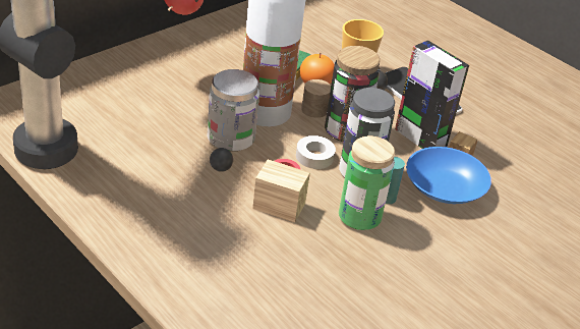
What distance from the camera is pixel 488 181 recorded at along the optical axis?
4.498 feet

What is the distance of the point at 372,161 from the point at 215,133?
0.294 meters

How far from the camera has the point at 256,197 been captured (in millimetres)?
1293

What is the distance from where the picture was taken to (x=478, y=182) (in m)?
1.390

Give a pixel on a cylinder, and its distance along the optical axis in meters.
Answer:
(315,98), 1.479 meters

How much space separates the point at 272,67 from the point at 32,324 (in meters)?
0.948

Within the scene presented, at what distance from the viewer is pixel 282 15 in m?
1.339

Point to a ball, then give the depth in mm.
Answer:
[221,159], 1344 mm

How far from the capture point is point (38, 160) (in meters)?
1.313

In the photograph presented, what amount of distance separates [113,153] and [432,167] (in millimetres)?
507

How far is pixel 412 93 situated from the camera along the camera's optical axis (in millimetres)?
1436

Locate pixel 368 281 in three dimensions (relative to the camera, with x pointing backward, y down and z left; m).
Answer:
(-1.221, 0.161, -0.108)

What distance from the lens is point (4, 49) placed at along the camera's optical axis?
123.5cm

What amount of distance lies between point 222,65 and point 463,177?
1.582ft

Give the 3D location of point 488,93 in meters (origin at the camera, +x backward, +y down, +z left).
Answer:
(-1.616, -0.129, -0.359)

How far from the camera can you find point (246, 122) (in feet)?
4.513

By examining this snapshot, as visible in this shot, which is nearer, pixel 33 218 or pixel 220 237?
pixel 220 237

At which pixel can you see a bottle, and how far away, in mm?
[275, 33], 1357 mm

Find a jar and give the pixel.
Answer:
[366, 182]

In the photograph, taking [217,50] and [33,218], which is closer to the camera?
[217,50]
